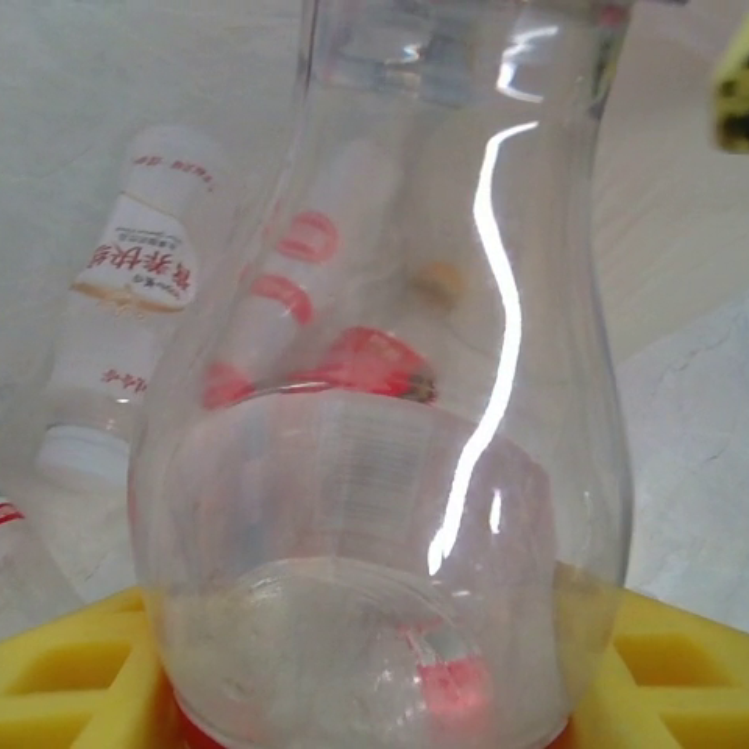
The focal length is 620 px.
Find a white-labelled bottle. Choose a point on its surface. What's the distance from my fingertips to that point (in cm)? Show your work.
Where the fingertips would meet: at (363, 608), depth ≈ 9.3 cm
White-labelled bottle: at (164, 241), depth ≈ 29.5 cm
Ahead = object depth − fingertip depth = 29.5 − 9.3 = 20.2 cm
Right of the fingertips ≈ -9.4 cm
Down from the fingertips ≈ -10.1 cm
Straight-line distance = √(ahead² + right² + down²) = √(20.2² + (-9.4)² + (-10.1)²) = 24.5 cm
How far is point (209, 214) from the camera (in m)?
0.317
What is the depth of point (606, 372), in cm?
42.6
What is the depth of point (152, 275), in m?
0.284
